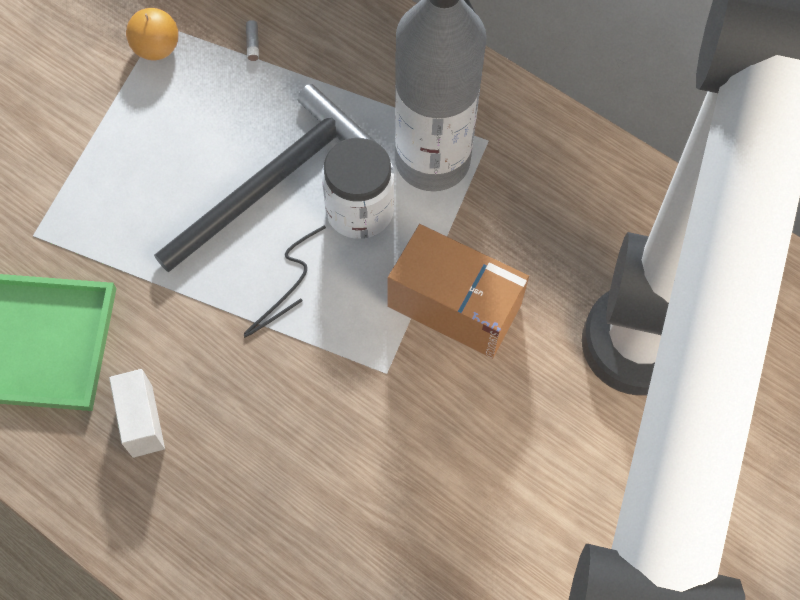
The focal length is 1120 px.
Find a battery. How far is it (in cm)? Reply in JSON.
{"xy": [252, 40], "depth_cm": 134.9}
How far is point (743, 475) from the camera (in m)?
1.161
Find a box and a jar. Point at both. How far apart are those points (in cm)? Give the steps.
Box: pixel (136, 413), depth ~ 112.5 cm
Jar: pixel (358, 188), depth ~ 117.3 cm
Offset across the image ~ 31.9 cm
Depth offset = 117.3 - 112.5 = 4.8 cm
Distance = sqrt(offset across the image**2 + depth offset**2) = sqrt(31.9**2 + 4.8**2) = 32.3 cm
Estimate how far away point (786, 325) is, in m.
1.227
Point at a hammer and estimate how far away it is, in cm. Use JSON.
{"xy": [265, 176], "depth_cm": 126.4}
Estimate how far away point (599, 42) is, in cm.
155.0
